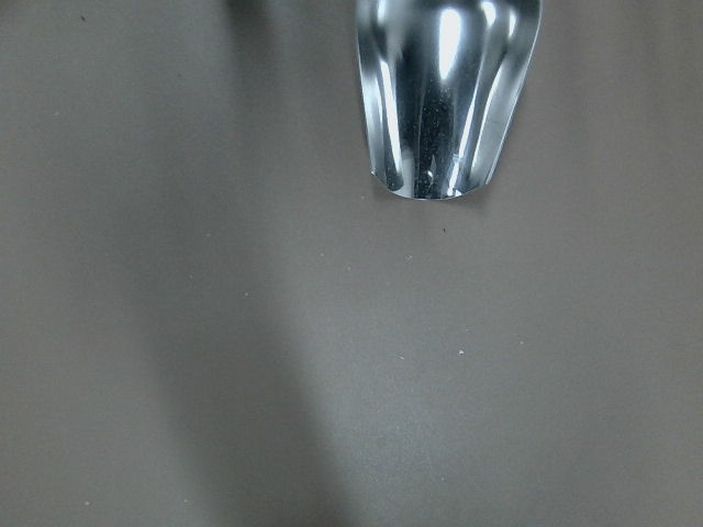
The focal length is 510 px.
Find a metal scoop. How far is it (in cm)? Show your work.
Pixel: (443, 63)
Opposite edges: (364, 99), (516, 99)
Size in the image = 516 - 364 = 152 px
Physical size ≈ 8.6 cm
Depth = focal length · physical size / size in the image = 510 · 8.6 / 152 = 28.9 cm
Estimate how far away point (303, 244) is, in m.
0.318
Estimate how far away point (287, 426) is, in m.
0.332
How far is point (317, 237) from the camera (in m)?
0.318
